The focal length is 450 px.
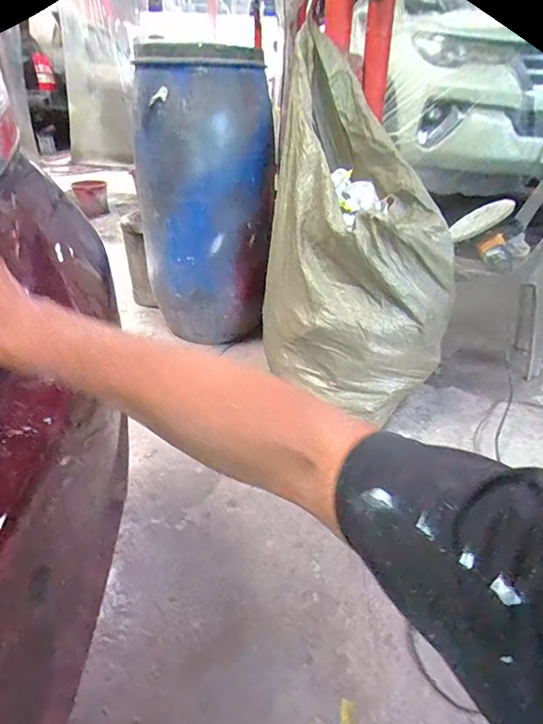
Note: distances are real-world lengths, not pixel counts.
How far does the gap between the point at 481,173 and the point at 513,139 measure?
0.403 metres

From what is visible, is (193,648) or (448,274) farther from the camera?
(448,274)

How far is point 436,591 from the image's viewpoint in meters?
0.241

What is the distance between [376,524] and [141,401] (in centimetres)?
17.0

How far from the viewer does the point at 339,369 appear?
1253 millimetres

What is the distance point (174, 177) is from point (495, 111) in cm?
146.6

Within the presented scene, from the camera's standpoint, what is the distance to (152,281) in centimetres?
168.9

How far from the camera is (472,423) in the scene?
54.92 inches

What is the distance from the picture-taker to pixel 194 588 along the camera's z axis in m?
0.916

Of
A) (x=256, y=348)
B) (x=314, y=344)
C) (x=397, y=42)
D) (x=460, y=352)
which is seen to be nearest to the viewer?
(x=314, y=344)

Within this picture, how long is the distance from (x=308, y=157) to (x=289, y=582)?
1.029 meters

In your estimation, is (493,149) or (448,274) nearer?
(448,274)

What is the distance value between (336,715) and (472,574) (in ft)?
2.291

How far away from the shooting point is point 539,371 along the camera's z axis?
177.4 centimetres

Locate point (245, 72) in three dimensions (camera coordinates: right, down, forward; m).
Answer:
(-0.072, -0.808, 1.254)

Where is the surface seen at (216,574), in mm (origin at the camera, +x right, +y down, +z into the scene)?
(-116, 448, 945)

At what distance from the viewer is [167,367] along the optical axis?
30.1cm

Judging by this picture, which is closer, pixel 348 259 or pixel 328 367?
pixel 348 259

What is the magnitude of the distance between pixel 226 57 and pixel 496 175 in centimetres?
178.3

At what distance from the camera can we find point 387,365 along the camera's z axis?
1.252m

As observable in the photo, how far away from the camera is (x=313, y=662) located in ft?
2.672

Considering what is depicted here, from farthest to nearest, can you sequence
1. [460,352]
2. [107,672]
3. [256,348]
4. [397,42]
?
1. [397,42]
2. [460,352]
3. [256,348]
4. [107,672]

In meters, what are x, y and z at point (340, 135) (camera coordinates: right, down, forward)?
(0.204, -0.672, 1.328)
